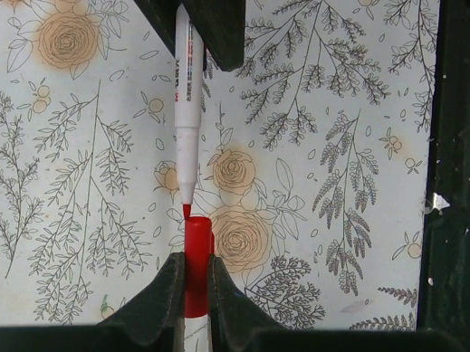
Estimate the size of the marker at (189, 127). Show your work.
Real span ≈ 7.0 cm
Opposite edges: (189, 18), (189, 214)
Span in the image = 214 - 18 = 196 px
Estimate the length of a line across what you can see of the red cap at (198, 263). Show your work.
Real span ≈ 4.2 cm
Opposite edges: (198, 216), (198, 316)
Span in the image = 316 - 216 = 100 px
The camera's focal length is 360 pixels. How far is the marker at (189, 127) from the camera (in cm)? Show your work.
Depth = focal length × real span / span in the image = 360 × 7.0 / 196 = 12.9 cm
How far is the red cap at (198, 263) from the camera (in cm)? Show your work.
Depth = focal length × real span / span in the image = 360 × 4.2 / 100 = 15.1 cm
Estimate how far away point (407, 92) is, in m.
0.214
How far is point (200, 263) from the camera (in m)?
0.141
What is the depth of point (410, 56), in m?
0.216
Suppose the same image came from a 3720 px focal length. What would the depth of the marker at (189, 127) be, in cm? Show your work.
Depth = focal length × real span / span in the image = 3720 × 7.0 / 196 = 132.9 cm
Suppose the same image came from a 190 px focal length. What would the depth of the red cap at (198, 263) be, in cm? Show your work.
Depth = focal length × real span / span in the image = 190 × 4.2 / 100 = 8.0 cm
